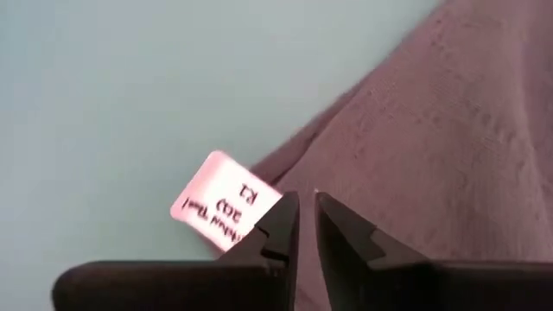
**What's the z-distance of pixel (411, 242) from the camera? I need it in inches.**
6.2 inches.

**what is distance of pixel (81, 155) to the camera
I need it in inches.**
6.2 inches.

**Tell me if pixel (244, 100) is nearer to the camera than 4 inches.**
Nope.

**Can you tell how far pixel (161, 154) is from the camera? I need it in inches.**
6.4 inches.

**What's the range from the camera to pixel (130, 201)? I need it in inches.**
6.1 inches.

